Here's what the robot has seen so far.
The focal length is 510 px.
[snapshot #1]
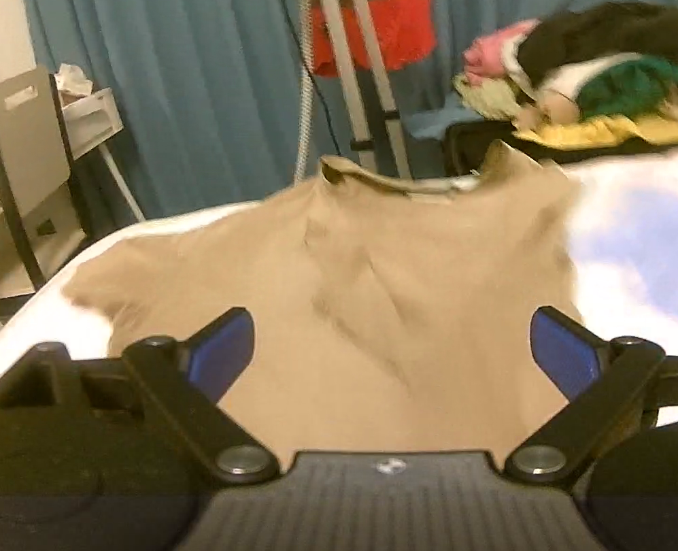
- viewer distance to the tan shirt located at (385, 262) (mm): 421
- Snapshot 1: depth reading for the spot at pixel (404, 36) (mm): 1041
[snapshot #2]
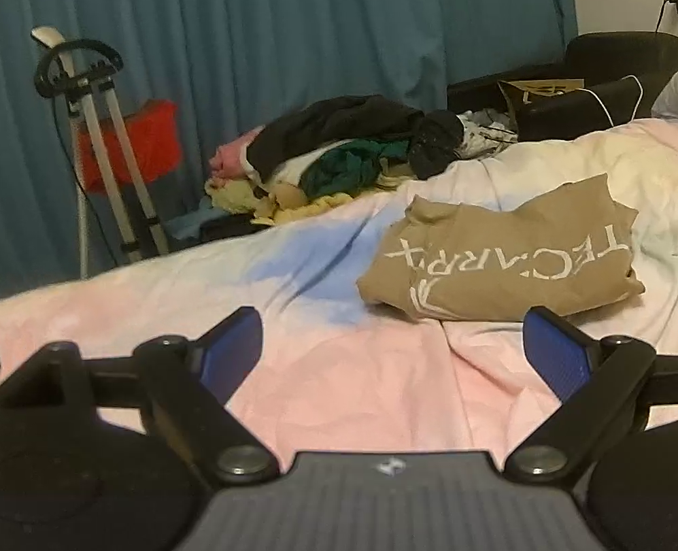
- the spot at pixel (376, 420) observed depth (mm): 373
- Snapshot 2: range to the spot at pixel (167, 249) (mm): 1404
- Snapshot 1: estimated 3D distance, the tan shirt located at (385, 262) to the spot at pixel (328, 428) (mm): 160
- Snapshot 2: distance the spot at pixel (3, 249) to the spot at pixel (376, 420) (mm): 1800
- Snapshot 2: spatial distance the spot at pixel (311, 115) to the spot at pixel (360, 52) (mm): 459
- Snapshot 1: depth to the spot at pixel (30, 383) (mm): 76
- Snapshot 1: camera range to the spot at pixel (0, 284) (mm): 1181
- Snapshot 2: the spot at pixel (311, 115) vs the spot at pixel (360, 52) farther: spot at pixel (360, 52)
